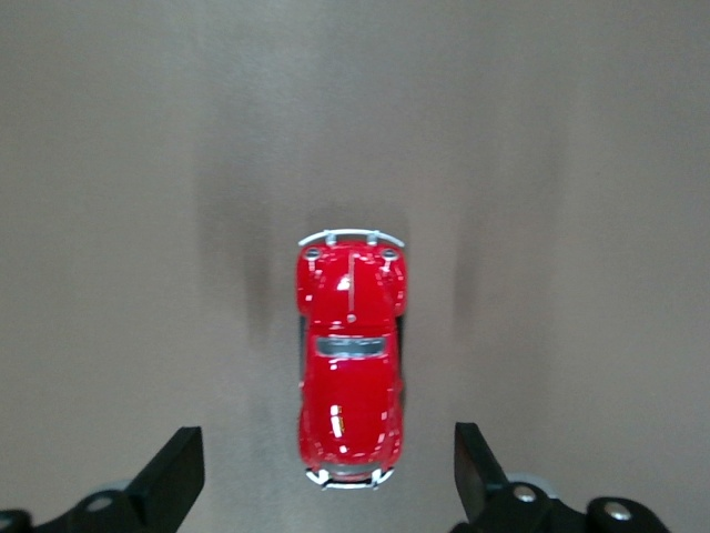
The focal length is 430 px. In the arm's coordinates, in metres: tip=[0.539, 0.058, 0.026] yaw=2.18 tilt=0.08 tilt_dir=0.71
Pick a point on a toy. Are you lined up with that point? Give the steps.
Toy: at (350, 366)
Going straight down, the gripper lands at: (332, 428)
Offset right in the image ≈ 0.008 m
Offset up in the image ≈ 0.025 m
Image right, in the arm's axes = (cos(yaw), sin(yaw)) = (cos(2.18), sin(2.18)) = (-0.572, 0.820)
Image up, in the arm's axes = (-sin(yaw), cos(yaw)) = (-0.820, -0.572)
Move = offset right × image right + offset up × image up = 0.008 × (-0.572, 0.820) + 0.025 × (-0.820, -0.572) = (-0.025, -0.008) m
Goal = tip + move = (0.539, 0.058) + (-0.025, -0.008) = (0.514, 0.050) m
Length of the move = √((-0.025)² + (-0.008)²) = 0.026 m
Lined up (within 0.02 m)? 0.026 ≥ 0.02, so no
